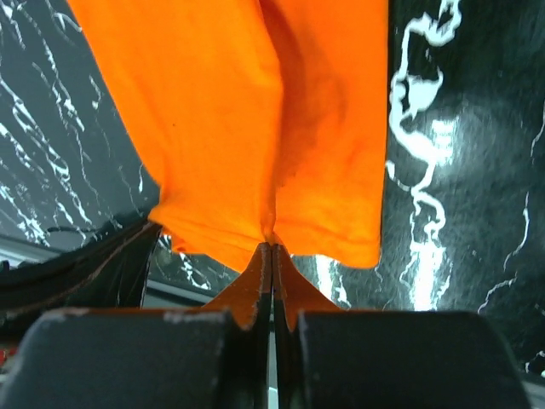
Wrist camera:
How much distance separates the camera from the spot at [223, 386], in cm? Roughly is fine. It's roughly 4 cm from the lens.
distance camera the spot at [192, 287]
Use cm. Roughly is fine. The camera is 36 cm from the spot at [192, 287].
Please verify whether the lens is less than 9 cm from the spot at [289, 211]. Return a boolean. False
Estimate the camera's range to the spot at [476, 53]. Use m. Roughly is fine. I'd estimate 0.14 m.
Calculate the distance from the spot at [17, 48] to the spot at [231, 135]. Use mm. Close to 196 mm.
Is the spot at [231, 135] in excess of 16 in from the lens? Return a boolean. False
